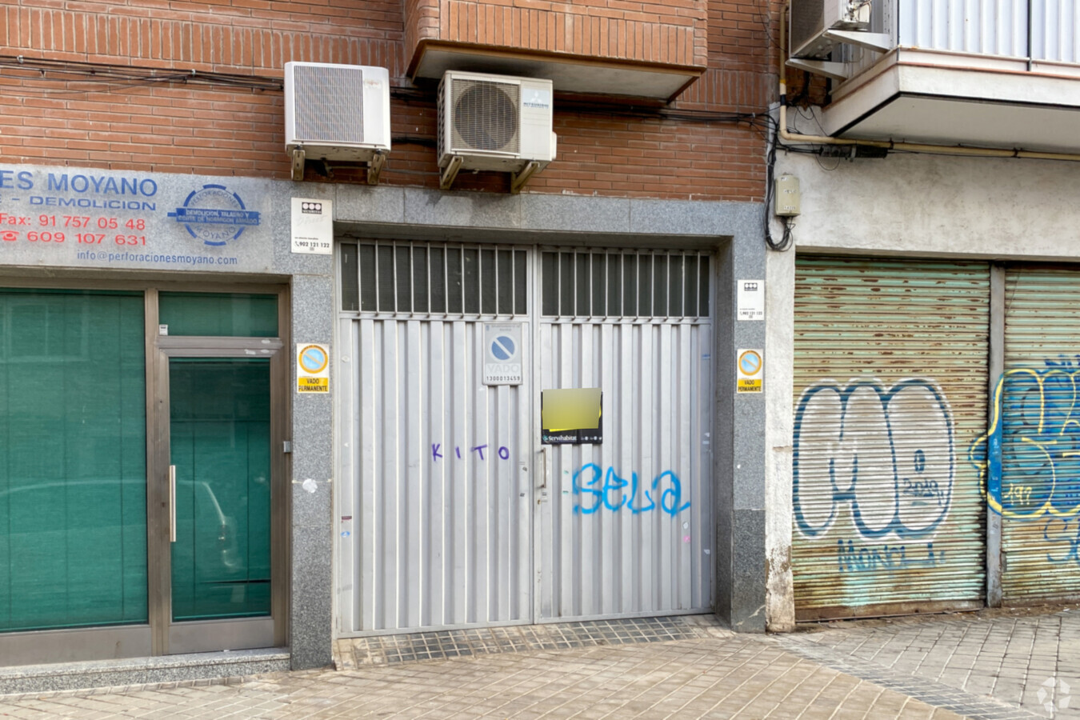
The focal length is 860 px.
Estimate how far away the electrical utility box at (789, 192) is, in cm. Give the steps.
Edge pixels: (787, 174), (786, 216)
Actual size: about 30.5 cm
Size in the image = sqrt((787 - 786)^2 + (216 - 174)^2) = 42 px
Distance from the camera = focal length * actual size / size in the image = 860 * 30.5 / 42 = 624.5 cm
